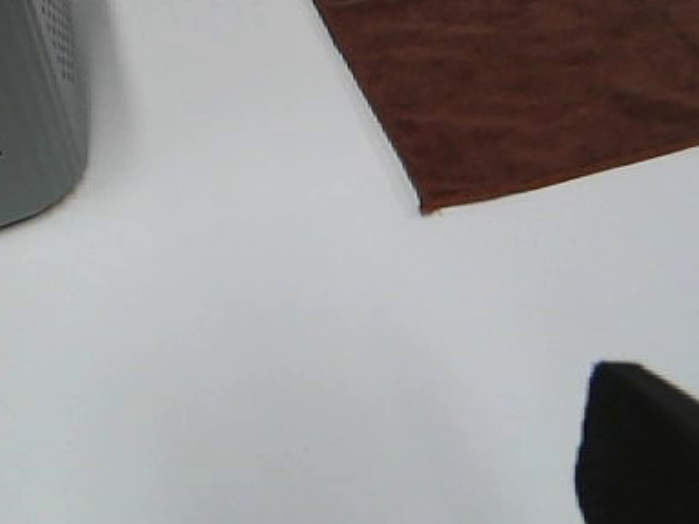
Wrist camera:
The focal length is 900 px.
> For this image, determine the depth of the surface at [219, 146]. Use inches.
19.8 inches.
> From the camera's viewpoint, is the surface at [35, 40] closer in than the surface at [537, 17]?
Yes.
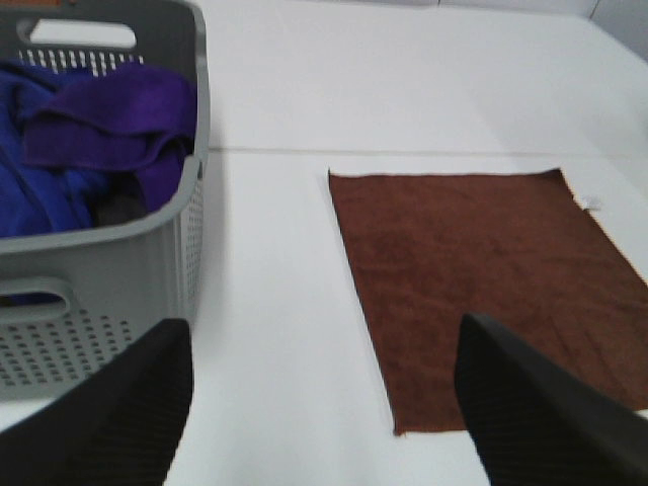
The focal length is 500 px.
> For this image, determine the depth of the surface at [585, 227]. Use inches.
24.6 inches.
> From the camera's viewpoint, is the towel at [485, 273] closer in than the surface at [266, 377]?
No.
